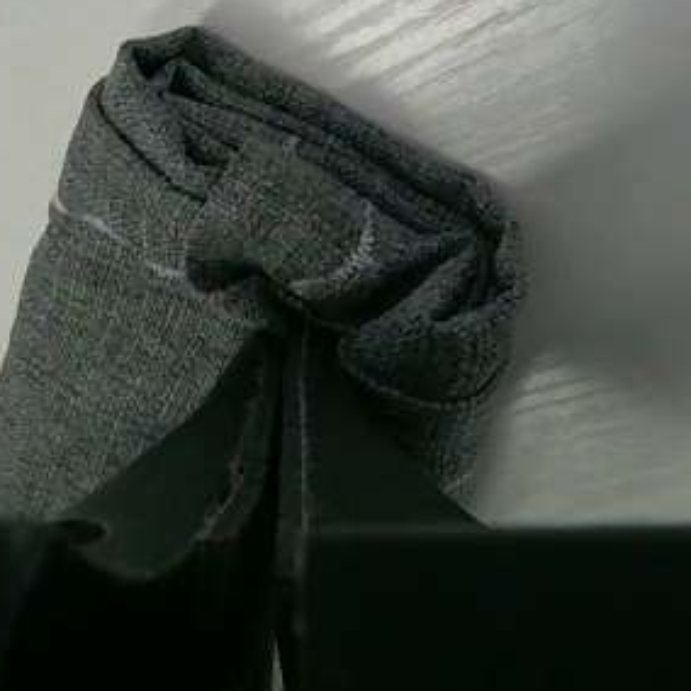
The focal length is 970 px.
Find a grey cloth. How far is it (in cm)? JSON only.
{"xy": [227, 203], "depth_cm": 14.0}
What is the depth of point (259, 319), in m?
0.145
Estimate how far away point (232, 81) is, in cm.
14.5
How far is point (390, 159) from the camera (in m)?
0.138
